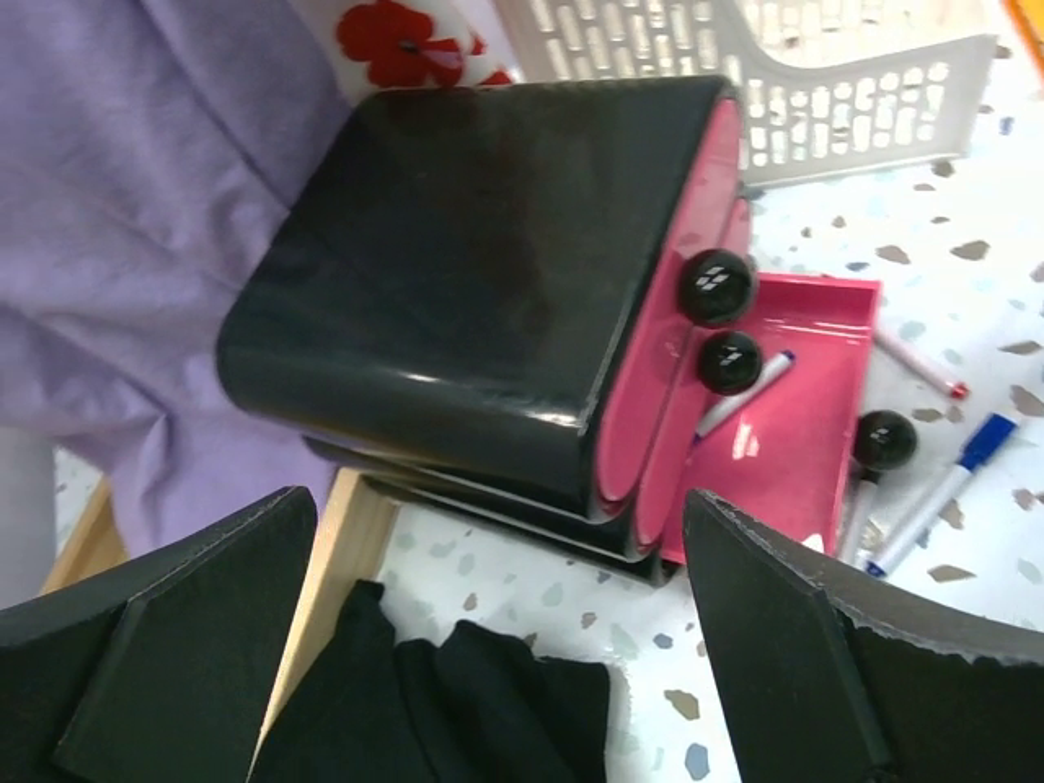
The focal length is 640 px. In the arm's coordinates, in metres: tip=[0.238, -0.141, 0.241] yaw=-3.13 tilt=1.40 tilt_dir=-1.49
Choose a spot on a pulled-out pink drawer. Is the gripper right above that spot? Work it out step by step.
Pulled-out pink drawer: at (800, 376)
Going straight down, the gripper lands at: (674, 651)
Offset right in the image ≈ 0.092 m
Offset up in the image ≈ 0.138 m
Image right, in the arm's axes = (cos(yaw), sin(yaw)) = (cos(-3.13), sin(-3.13)) = (-1.000, -0.012)
Image up, in the arm's axes = (-sin(yaw), cos(yaw)) = (0.012, -1.000)
Move = offset right × image right + offset up × image up = 0.092 × (-1.000, -0.012) + 0.138 × (0.012, -1.000) = (-0.090, -0.139) m
Goal = tip + move = (0.238, -0.141) + (-0.090, -0.139) = (0.148, -0.280) m
Length of the move = √((-0.090)² + (-0.139)²) = 0.166 m
Lined up (within 0.02 m)? 0.166 ≥ 0.02, so no
